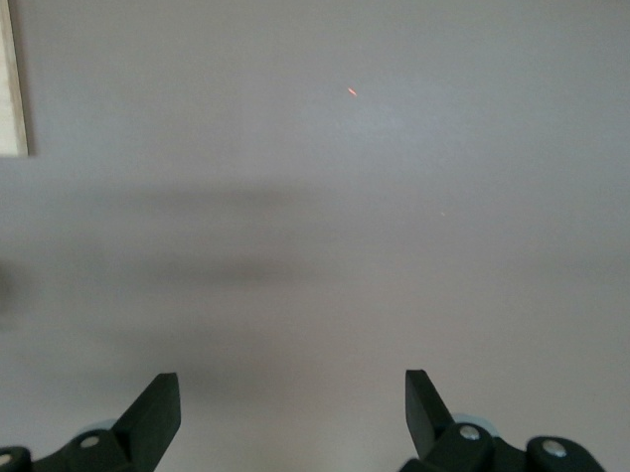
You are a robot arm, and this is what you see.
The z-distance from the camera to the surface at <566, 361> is 54 centimeters.
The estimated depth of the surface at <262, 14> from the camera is 46 centimeters.
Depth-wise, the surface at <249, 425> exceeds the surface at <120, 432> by 46 centimeters.
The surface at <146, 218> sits 51 centimeters from the camera.
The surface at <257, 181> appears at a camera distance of 50 centimeters.
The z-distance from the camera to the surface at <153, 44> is 47 centimeters.
